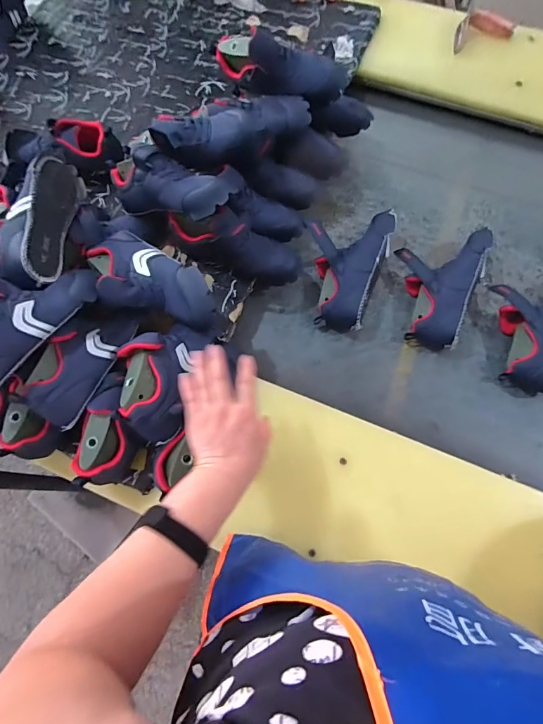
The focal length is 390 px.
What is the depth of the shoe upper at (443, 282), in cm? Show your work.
Opposite edges: (489, 229), (406, 340)
True span: about 25.8 cm
Span in pixels = sqrt((489 - 406)^2 + (340 - 229)^2) = 139 px
Distance = focal length * true span / span in pixels = 390 * 25.8 / 139 = 72.4 cm
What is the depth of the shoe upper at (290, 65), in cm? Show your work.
Opposite edges: (217, 43), (340, 95)
True span: about 23.9 cm
Span in pixels = sqrt((340 - 217)^2 + (95 - 43)^2) = 134 px
Distance = focal length * true span / span in pixels = 390 * 23.9 / 134 = 69.6 cm
